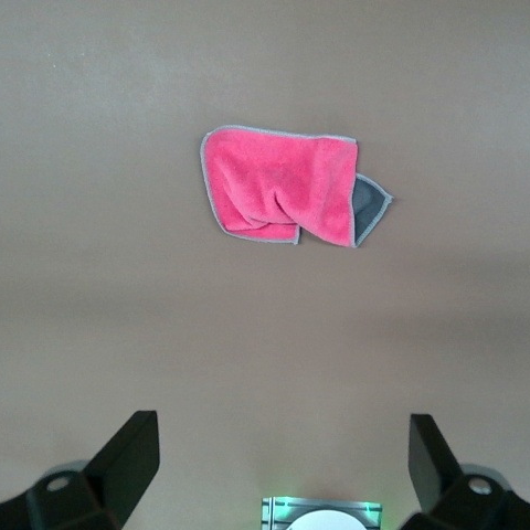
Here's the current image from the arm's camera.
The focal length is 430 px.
Query: How much lateral travel brings the tool tip in line with the pink towel at pixel <275, 184>?
A: 0.037 m right
B: 0.037 m left
Result: B
Query: With 0.2 m more along my pointing direction, would I still be short of the pink towel at pixel <275, 184>?
A: Yes
B: No
Result: A
